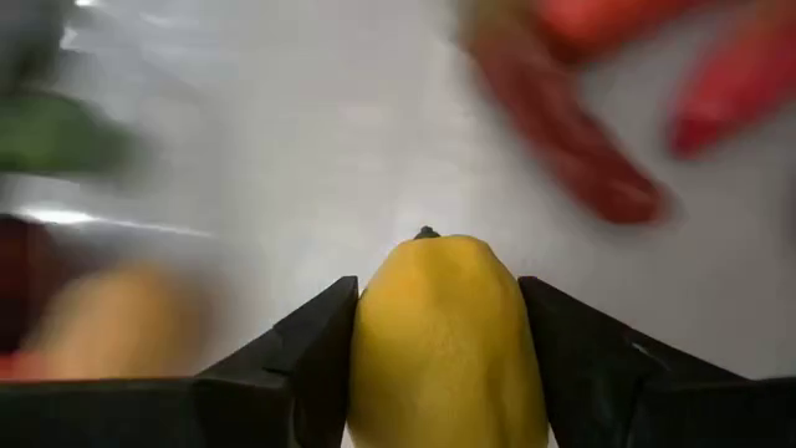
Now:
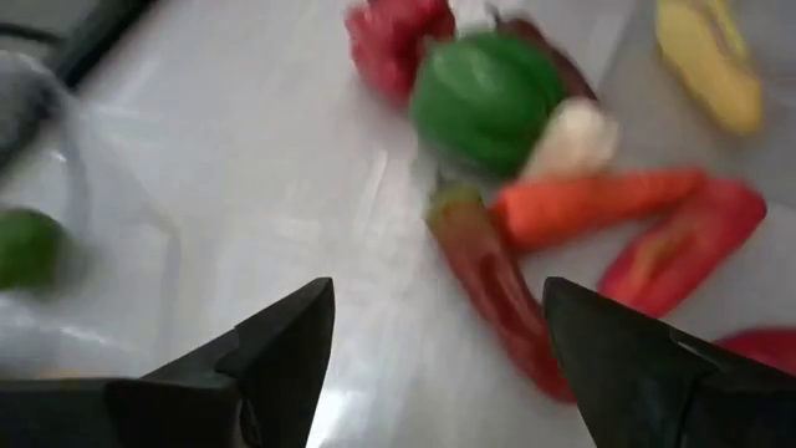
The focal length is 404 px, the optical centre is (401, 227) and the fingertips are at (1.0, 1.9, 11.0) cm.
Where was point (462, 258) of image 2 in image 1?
[499, 77]
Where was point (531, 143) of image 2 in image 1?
out of view
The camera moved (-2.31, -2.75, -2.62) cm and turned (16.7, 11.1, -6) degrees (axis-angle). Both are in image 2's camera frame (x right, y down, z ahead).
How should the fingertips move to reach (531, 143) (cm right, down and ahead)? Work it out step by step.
In image 1: out of view, so can't triangulate
Depth by eye ≈ 23.0 cm
Right of the camera = (x - centre x) · depth / focal length = (531 - 401) · 23.0 / 404 = 7.4 cm
Down from the camera = (y - centre y) · depth / focal length = (143 - 227) · 23.0 / 404 = -4.8 cm
Offset = (right, down, depth) - fingertips = (7.4, -4.8, 23.0) - (1.0, 1.9, 11.0) = (6.4, -6.7, 12.0) cm
Is that point where the fingertips would close? no
